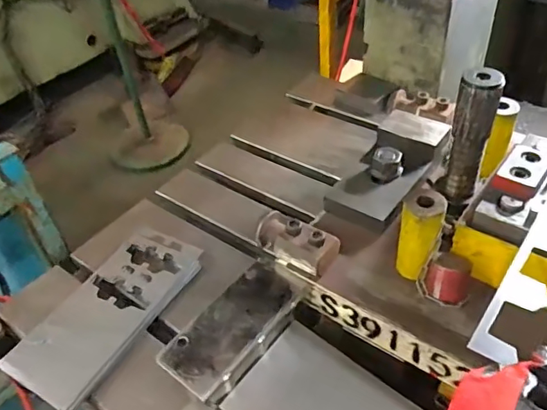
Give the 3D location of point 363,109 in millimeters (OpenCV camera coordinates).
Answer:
(179, -190, 1010)

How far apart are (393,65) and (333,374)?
717 millimetres

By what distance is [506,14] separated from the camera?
169.7cm

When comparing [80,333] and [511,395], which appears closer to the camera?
[511,395]

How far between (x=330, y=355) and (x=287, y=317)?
59 mm

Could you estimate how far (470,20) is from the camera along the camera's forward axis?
1008mm

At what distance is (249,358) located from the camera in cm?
49.9

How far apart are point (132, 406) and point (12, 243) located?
0.517 metres

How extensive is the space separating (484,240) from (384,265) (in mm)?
107

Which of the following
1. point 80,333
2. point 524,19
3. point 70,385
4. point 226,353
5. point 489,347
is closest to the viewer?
point 489,347

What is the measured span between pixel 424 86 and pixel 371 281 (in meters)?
0.606

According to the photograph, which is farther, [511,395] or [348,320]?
[348,320]

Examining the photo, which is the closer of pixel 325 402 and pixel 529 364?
pixel 529 364

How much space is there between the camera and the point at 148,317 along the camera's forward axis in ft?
2.198

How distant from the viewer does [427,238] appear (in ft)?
1.614

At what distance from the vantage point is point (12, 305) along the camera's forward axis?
724mm

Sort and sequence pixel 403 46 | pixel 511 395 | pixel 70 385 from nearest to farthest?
1. pixel 511 395
2. pixel 70 385
3. pixel 403 46

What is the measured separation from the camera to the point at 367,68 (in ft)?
3.452

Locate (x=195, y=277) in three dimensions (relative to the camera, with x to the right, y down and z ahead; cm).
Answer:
(-11.4, 10.5, 73.3)

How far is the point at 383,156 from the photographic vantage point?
62.1cm

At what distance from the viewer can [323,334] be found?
0.658m

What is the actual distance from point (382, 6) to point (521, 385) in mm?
808

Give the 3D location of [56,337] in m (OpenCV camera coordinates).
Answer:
(-0.287, 0.175, 0.664)
